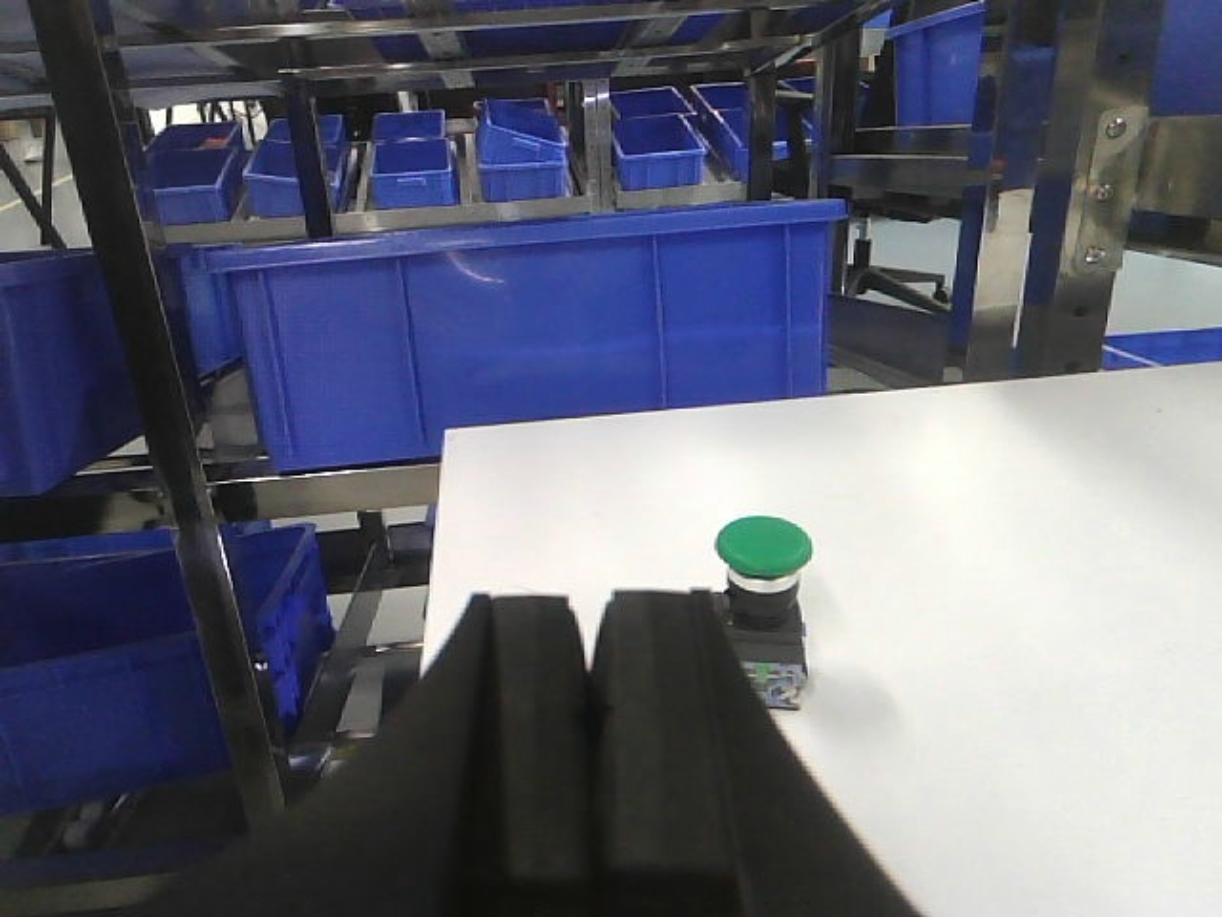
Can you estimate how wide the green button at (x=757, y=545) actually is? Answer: It measures about 36 mm.
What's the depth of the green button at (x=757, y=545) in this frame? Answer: 366 mm or so.
